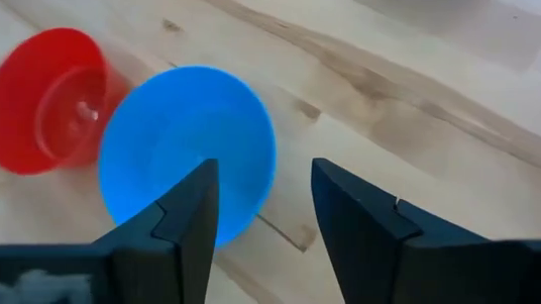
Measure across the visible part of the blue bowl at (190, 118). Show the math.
True size ≈ 11.7 cm
Edge pixels: (104, 133), (274, 169)
Apparent size = √((274 − 104)² + (169 − 133)²) = 174 px
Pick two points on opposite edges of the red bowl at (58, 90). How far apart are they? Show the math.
True size ≈ 11.8 cm
Edge pixels: (17, 173), (84, 34)
Apparent size = √((84 − 17)² + (173 − 34)²) = 154 px
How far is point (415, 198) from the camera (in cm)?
20.8
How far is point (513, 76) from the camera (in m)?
0.212
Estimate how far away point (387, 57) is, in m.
0.237
